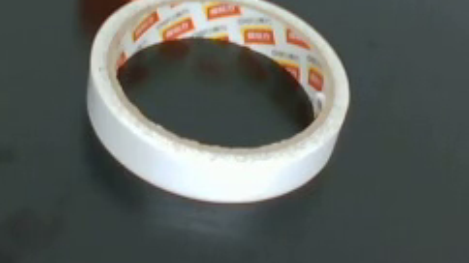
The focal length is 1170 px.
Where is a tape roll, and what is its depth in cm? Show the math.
Location: (190, 169)
Endpoints: (89, 80), (345, 112)
Size in pixels = sqrt((345 - 89)^2 + (112 - 80)^2) = 258 px
Real size ≈ 9.3 cm
Distance from the camera = focal length * real size / size in pixels = 1170 * 9.3 / 258 = 42.2 cm
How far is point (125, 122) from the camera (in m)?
0.400
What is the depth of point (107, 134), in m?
0.412
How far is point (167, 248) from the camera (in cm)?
39.0
